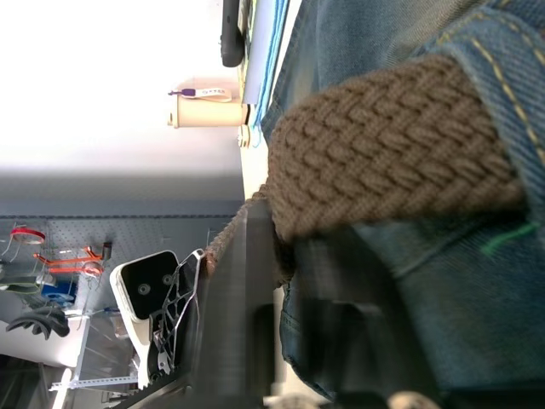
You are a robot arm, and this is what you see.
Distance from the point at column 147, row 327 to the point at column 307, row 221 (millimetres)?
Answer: approx 197 mm
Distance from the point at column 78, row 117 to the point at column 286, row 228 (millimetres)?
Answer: approx 910 mm
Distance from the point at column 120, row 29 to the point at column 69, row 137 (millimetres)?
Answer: approx 366 mm
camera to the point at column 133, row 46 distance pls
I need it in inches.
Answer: The camera is 26.7 in from the point at column 133, row 46.
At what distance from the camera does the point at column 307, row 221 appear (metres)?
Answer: I'd estimate 0.070 m.
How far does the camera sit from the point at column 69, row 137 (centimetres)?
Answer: Maybe 86.4 cm.
